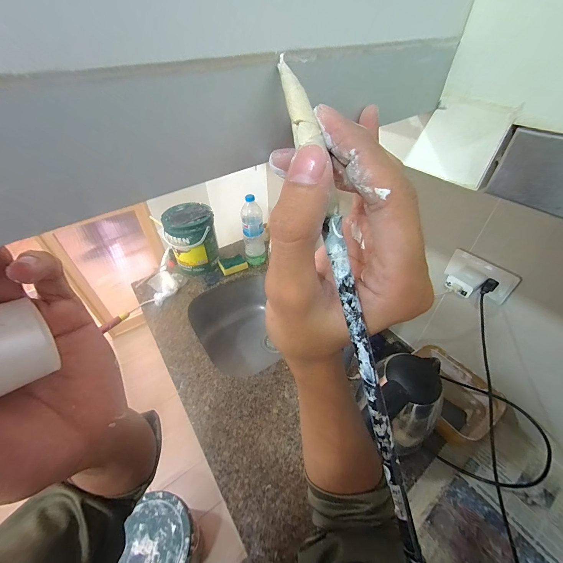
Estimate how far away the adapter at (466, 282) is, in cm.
52.9
